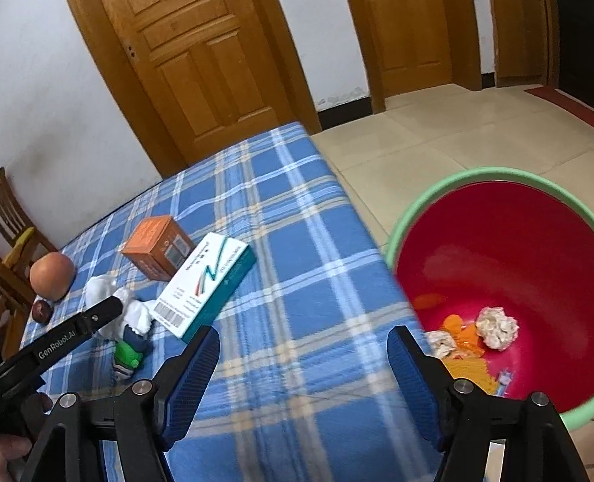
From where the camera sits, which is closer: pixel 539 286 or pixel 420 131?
pixel 539 286

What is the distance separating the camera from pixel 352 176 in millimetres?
1227

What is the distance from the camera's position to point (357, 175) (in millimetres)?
1220

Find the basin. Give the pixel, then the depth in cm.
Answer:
[518, 263], 27.0 cm

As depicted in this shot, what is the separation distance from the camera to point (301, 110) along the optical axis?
150.9cm

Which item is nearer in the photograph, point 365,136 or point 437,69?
point 365,136

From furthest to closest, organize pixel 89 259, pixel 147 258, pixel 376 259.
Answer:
pixel 89 259, pixel 147 258, pixel 376 259

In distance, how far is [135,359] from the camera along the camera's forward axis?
0.182 meters

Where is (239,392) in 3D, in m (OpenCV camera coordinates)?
(-0.037, 0.093, 0.155)

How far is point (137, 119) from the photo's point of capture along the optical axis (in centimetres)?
129.9

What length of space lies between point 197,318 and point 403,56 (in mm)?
2075

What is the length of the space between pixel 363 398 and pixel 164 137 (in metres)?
1.794

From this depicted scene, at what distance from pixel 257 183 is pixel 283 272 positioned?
0.133 meters

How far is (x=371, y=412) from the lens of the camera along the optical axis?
0.125 meters

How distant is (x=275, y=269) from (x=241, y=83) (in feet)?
5.396

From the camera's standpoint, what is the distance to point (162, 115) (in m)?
1.491

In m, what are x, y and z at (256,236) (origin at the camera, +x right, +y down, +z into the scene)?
(-0.035, -0.004, 0.244)

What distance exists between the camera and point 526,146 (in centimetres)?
103.6
